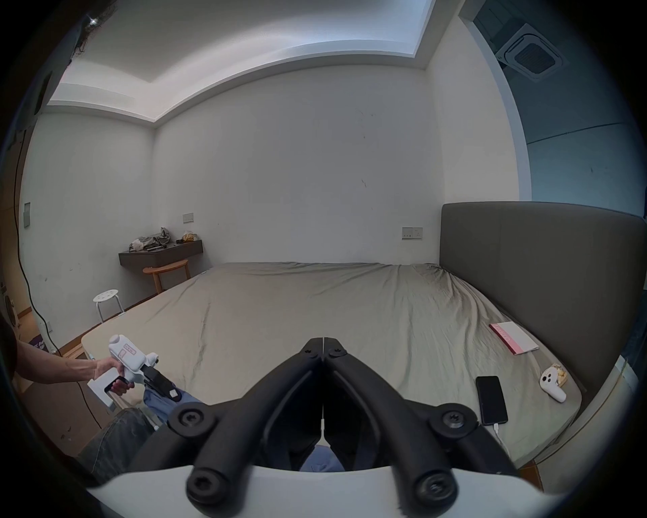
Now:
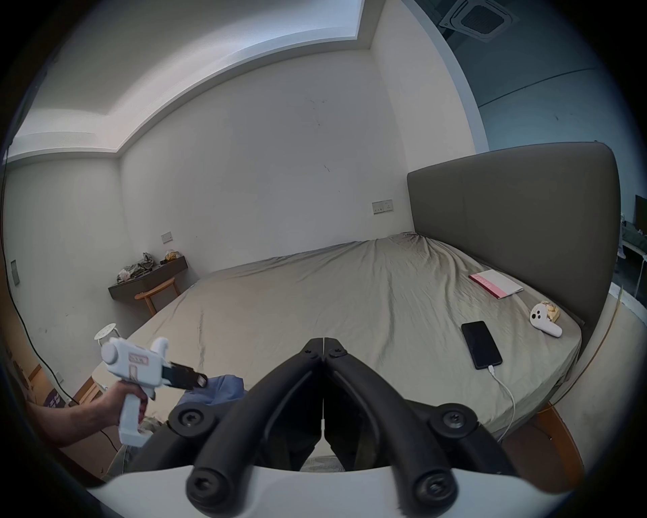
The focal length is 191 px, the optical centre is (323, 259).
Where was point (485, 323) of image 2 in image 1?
[498, 379]
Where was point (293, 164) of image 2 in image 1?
[330, 172]
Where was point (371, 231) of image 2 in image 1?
[396, 256]
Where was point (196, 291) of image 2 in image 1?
[207, 280]
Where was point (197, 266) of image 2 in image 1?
[213, 254]
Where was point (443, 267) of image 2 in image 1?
[466, 310]
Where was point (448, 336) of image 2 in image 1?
[462, 387]
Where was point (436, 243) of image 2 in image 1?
[460, 282]
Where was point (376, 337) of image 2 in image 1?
[390, 375]
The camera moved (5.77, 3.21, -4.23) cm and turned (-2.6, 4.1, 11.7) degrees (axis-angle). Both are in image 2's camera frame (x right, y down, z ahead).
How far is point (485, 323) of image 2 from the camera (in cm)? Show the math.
Same point in image 1: (498, 379)
Lens distortion: too large to triangulate
Depth ≈ 40.0 cm
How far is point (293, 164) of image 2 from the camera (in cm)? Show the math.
Same point in image 1: (330, 172)
Lens distortion: too large to triangulate
Depth ≈ 143.0 cm
